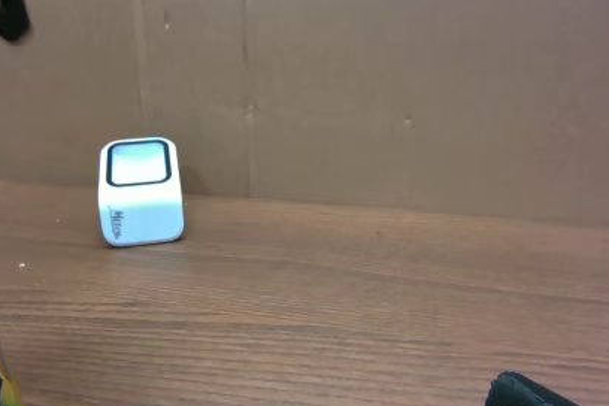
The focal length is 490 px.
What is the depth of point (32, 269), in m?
0.50
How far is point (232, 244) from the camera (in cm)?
53.9
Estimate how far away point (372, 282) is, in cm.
46.5
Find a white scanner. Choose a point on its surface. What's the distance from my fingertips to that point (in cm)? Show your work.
Where the fingertips would meet: at (254, 395), depth: about 9.5 cm
White scanner: at (138, 181), depth: about 53.4 cm
Ahead = object depth - fingertip depth = 53.4 - 9.5 = 43.9 cm
Right of the fingertips: about -12.9 cm
Down from the fingertips: about -7.5 cm
Distance = sqrt(ahead^2 + right^2 + down^2) = sqrt(43.9^2 + (-12.9)^2 + (-7.5)^2) = 46.4 cm
